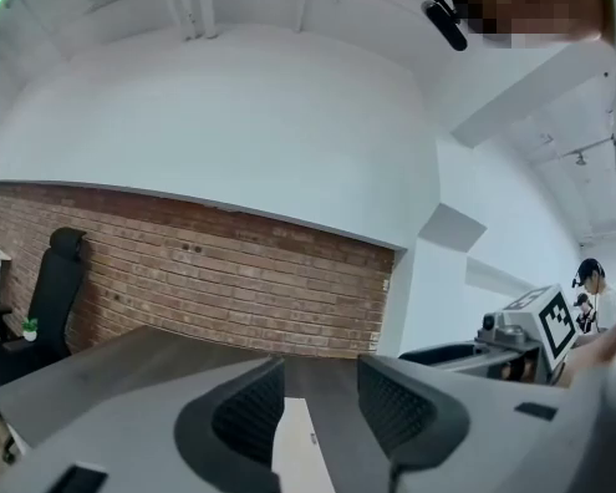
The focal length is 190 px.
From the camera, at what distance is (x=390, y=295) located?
991 mm

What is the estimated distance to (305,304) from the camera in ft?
3.082

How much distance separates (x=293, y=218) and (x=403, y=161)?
76.6 centimetres

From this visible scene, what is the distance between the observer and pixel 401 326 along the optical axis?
817mm

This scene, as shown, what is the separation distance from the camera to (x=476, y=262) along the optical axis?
96.6cm

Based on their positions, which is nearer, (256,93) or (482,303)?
(256,93)

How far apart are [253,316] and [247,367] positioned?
0.881 metres

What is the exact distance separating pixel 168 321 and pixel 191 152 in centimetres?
86.8

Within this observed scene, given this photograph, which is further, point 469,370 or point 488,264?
point 488,264

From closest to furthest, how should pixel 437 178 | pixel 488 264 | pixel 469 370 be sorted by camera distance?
pixel 469 370
pixel 437 178
pixel 488 264

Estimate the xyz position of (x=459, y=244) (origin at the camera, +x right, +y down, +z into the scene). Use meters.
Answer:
(0.868, -0.025, 0.890)

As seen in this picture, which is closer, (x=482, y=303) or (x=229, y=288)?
(x=229, y=288)

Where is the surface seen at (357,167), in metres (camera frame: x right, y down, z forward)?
(0.261, -0.426, 0.949)

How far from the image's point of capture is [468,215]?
0.769m

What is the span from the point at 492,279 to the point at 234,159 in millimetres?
1987

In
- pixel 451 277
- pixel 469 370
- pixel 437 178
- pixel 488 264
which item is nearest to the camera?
pixel 469 370

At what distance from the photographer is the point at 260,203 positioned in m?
0.844

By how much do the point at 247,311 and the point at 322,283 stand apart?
16.43 inches

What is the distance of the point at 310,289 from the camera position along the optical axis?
95.6 centimetres

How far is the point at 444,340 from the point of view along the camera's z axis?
0.804 meters

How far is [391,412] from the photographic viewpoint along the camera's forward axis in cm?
6.7

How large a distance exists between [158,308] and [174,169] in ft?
2.315

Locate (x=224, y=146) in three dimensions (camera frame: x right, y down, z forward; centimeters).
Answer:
(-41.8, -50.5, 85.6)
